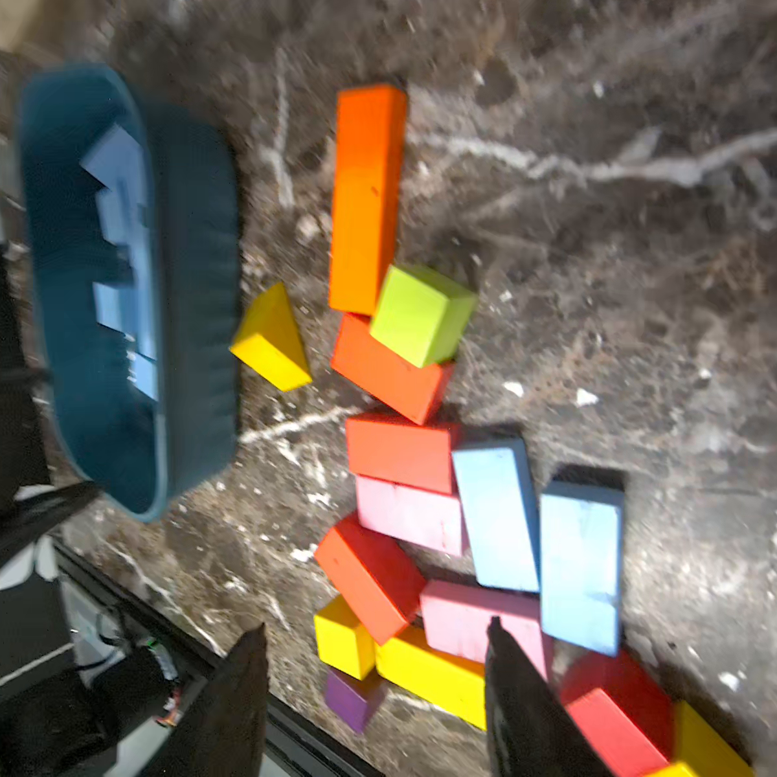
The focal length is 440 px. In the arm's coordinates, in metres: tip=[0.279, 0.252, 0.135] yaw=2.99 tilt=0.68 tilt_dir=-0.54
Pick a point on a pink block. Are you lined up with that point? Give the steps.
Pink block: pixel (406, 513)
Spot straight below the gripper: (539, 473)
Error right in the image ≈ -0.058 m
Error up in the image ≈ -0.030 m
Image right, in the arm's axes = (cos(yaw), sin(yaw)) = (cos(2.99), sin(2.99)) = (-0.989, 0.151)
Image up, in the arm's axes = (-sin(yaw), cos(yaw)) = (-0.151, -0.989)
Move = error right × image right + error up × image up = -0.058 × (-0.989, 0.151) + (-0.030) × (-0.151, -0.989) = (0.062, 0.021) m
New position = tip + move = (0.279, 0.252) + (0.062, 0.021) = (0.341, 0.273) m
Distance to move = √(0.062² + 0.021²) = 0.065 m
Lined up (within 0.02 m)? 0.065 ≥ 0.02, so no
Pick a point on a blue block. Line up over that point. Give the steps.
Blue block: pixel (489, 465)
Spot straight below the gripper: (539, 473)
Error right in the image ≈ -0.018 m
Error up in the image ≈ 0.003 m
Image right, in the arm's axes = (cos(yaw), sin(yaw)) = (cos(2.99), sin(2.99)) = (-0.989, 0.151)
Image up, in the arm's axes = (-sin(yaw), cos(yaw)) = (-0.151, -0.989)
Move = error right × image right + error up × image up = -0.018 × (-0.989, 0.151) + 0.003 × (-0.151, -0.989) = (0.017, -0.006) m
New position = tip + move = (0.279, 0.252) + (0.017, -0.006) = (0.296, 0.246) m
Distance to move = √(0.017² + (-0.006)²) = 0.018 m
Lined up already (within 0.02 m)? 0.018 < 0.02, so yes
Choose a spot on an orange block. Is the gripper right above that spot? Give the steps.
Orange block: pixel (372, 106)
Spot straight below the gripper: (539, 473)
Error right in the image ≈ -0.078 m
Error up in the image ≈ 0.144 m
Image right, in the arm's axes = (cos(yaw), sin(yaw)) = (cos(2.99), sin(2.99)) = (-0.989, 0.151)
Image up, in the arm's axes = (-sin(yaw), cos(yaw)) = (-0.151, -0.989)
Move = error right × image right + error up × image up = -0.078 × (-0.989, 0.151) + 0.144 × (-0.151, -0.989) = (0.055, -0.154) m
New position = tip + move = (0.279, 0.252) + (0.055, -0.154) = (0.334, 0.098) m
Distance to move = √(0.055² + (-0.154)²) = 0.164 m
Lined up (within 0.02 m)? 0.164 ≥ 0.02, so no
